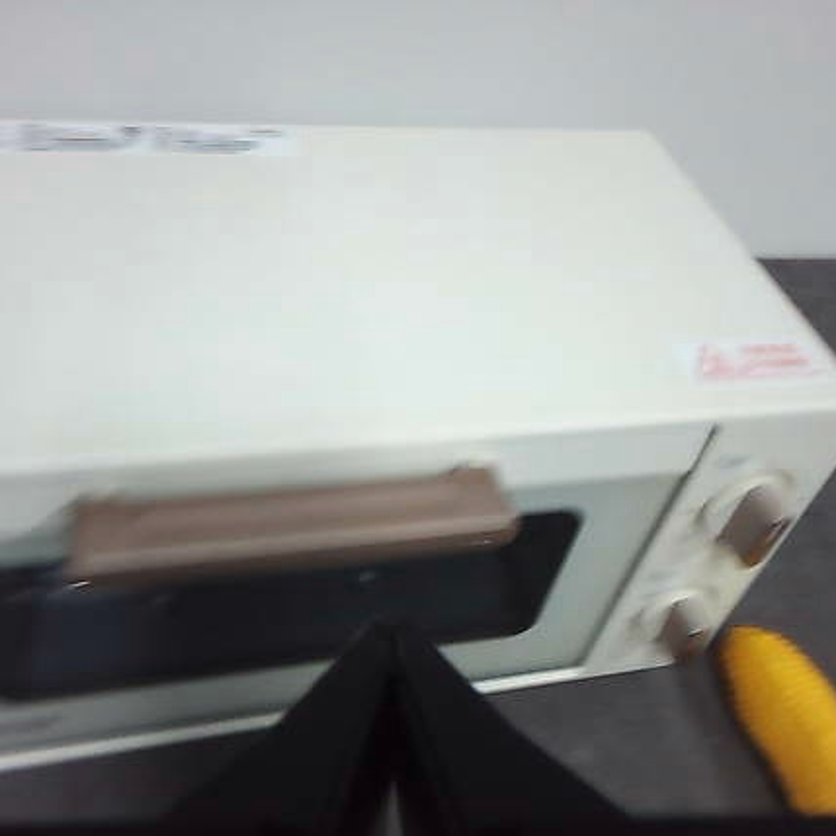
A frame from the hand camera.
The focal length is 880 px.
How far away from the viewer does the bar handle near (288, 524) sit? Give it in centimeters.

Its depth is about 26.4 centimeters.

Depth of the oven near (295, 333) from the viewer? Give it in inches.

It's roughly 12.2 inches from the lens.

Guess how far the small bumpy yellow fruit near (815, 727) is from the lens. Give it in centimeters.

42.7 centimeters or so.

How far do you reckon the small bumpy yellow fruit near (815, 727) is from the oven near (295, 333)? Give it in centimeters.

It's about 31.5 centimeters.

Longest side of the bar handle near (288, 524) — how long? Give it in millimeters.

Estimated 134 millimeters.

